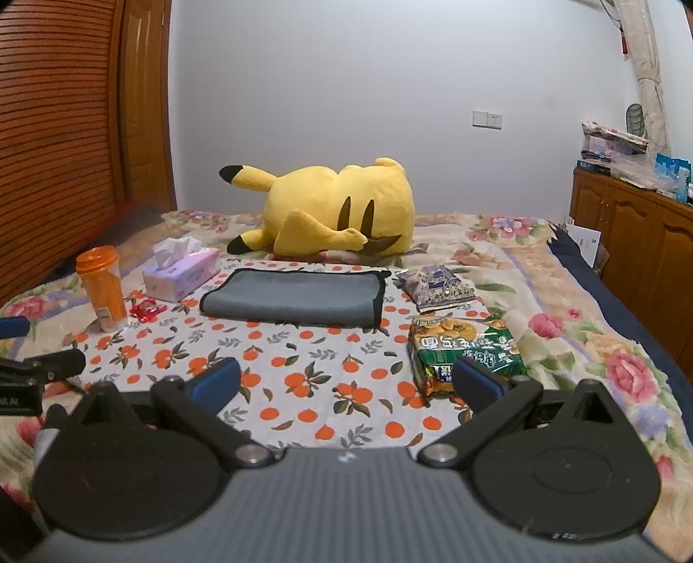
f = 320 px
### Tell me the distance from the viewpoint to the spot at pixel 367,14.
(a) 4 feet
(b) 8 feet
(a)

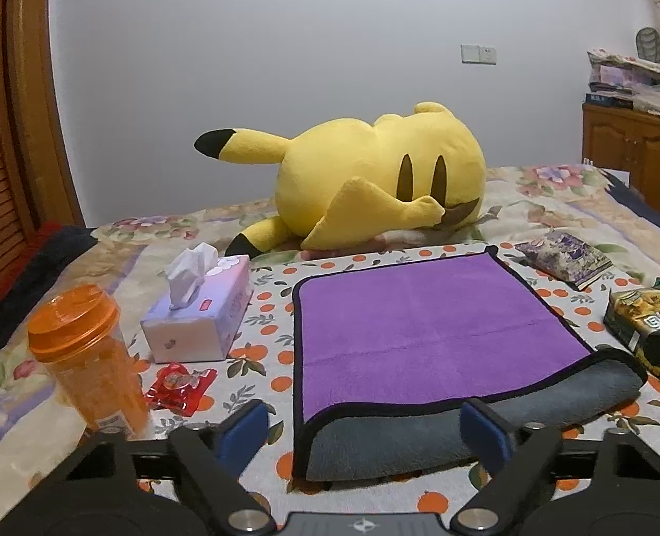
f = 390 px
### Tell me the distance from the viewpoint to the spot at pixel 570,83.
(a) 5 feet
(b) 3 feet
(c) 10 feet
(a)

